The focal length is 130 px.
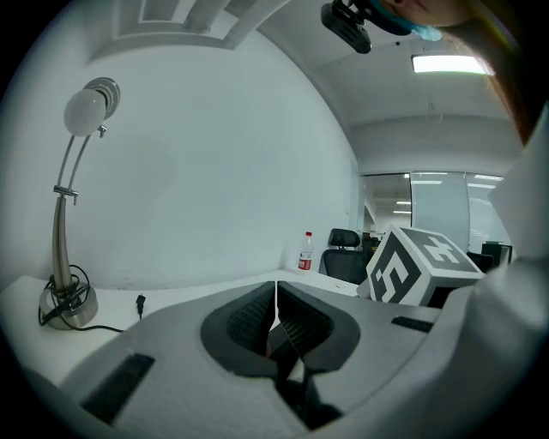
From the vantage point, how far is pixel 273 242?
2.079ft

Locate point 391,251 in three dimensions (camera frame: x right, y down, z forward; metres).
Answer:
(0.092, 0.026, 0.081)

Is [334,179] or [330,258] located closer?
[330,258]

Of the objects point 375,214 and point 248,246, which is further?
point 375,214

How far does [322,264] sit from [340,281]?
0.497 m

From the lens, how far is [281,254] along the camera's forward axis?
2.249 ft

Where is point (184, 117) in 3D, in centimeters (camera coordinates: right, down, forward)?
(-30.5, -33.7, 31.2)

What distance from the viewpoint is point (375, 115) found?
174.1cm

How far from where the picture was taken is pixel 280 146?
63.3cm

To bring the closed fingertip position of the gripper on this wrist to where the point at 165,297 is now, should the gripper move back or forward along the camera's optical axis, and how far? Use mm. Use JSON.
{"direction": "forward", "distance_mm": 151}

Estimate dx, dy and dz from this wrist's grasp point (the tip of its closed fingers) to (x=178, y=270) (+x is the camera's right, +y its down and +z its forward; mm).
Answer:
(-318, 113, 233)

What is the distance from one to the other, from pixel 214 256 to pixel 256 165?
41.0 centimetres

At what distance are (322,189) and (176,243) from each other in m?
0.984

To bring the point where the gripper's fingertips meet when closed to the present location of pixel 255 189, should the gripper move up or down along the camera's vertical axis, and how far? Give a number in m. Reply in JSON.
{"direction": "up", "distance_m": 0.180}

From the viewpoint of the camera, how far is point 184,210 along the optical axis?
1.164ft

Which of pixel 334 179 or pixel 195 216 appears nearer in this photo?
pixel 195 216

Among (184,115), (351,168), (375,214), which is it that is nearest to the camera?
(184,115)

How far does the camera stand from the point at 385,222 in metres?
4.235

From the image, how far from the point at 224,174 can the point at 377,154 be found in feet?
9.333

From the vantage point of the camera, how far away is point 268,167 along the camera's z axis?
581 mm

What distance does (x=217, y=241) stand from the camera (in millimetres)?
437

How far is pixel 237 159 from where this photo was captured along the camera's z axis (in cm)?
47.1

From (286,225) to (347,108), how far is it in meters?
2.696

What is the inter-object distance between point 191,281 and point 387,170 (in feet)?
9.851

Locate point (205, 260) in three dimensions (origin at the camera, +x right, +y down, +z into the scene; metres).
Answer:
(-0.243, 0.145, 0.407)

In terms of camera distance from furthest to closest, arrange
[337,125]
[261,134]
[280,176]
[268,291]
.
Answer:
[337,125], [280,176], [261,134], [268,291]

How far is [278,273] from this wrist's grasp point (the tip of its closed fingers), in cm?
56.3
